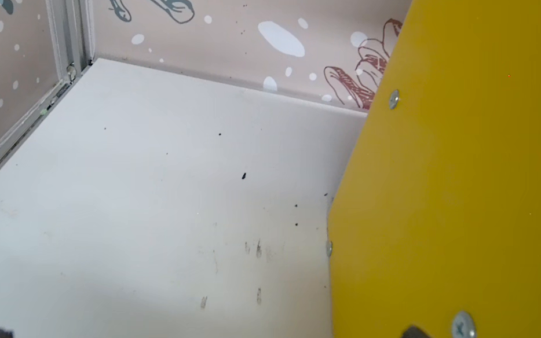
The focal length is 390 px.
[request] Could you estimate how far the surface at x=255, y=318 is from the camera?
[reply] approximately 11 inches
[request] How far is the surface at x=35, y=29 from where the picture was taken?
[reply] approximately 16 inches
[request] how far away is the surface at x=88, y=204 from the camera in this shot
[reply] approximately 12 inches
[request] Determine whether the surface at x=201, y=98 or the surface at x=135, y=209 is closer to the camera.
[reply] the surface at x=135, y=209
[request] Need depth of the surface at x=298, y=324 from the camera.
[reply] approximately 11 inches
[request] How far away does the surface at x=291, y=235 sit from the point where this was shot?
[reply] approximately 13 inches
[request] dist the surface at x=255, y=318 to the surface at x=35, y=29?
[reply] approximately 15 inches
